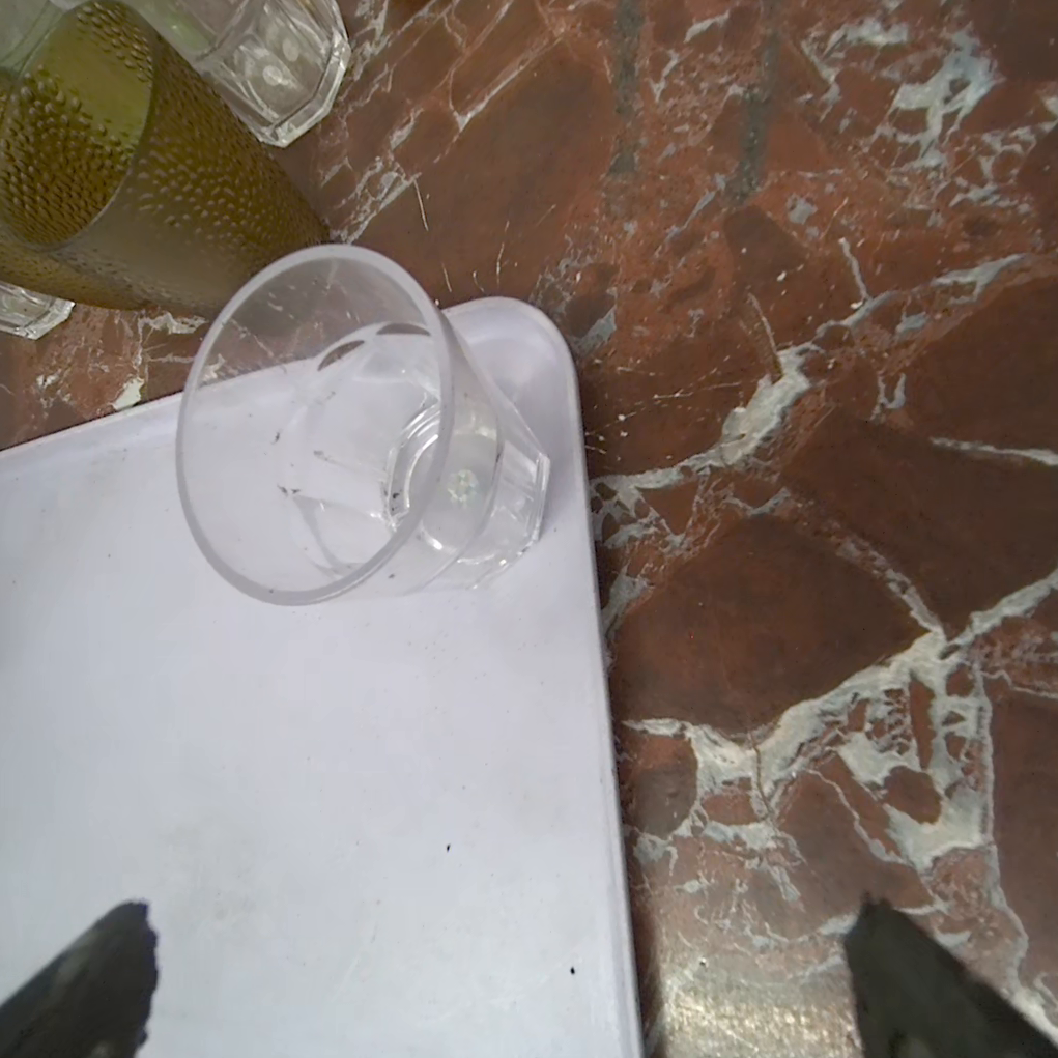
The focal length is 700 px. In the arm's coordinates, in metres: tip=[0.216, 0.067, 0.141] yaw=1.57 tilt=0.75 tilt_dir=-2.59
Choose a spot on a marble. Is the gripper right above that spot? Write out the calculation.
Marble: pixel (1007, 232)
Where the gripper would land: (679, 779)
Error right in the picture: about 0.097 m
Error up in the picture: about 0.143 m
Picture right, in the arm's axes = (cos(yaw), sin(yaw)) = (cos(1.57), sin(1.57)) = (0.001, 1.000)
Picture up, in the arm's axes = (-sin(yaw), cos(yaw)) = (-1.000, 0.001)
Move = error right * picture right + error up * picture up = 0.097 * (0.001, 1.000) + 0.143 * (-1.000, 0.001) = (-0.143, 0.097) m
Goal = tip + move = (0.216, 0.067) + (-0.143, 0.097) = (0.073, 0.164) m
Distance to move = sqrt((-0.143)^2 + 0.097^2) = 0.173 m
Lined up (within 0.02 m)? 0.173 >= 0.02, so no
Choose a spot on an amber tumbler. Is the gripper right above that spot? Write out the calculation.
Amber tumbler: pixel (143, 189)
Where the gripper would land: (679, 779)
Error right in the picture: about -0.131 m
Error up in the picture: about 0.165 m
Picture right, in the arm's axes = (cos(yaw), sin(yaw)) = (cos(1.57), sin(1.57)) = (0.001, 1.000)
Picture up, in the arm's axes = (-sin(yaw), cos(yaw)) = (-1.000, 0.001)
Move = error right * picture right + error up * picture up = -0.131 * (0.001, 1.000) + 0.165 * (-1.000, 0.001) = (-0.165, -0.131) m
Goal = tip + move = (0.216, 0.067) + (-0.165, -0.131) = (0.051, -0.064) m
Distance to move = sqrt((-0.165)^2 + (-0.131)^2) = 0.211 m
Lined up (within 0.02 m)? 0.211 >= 0.02, so no
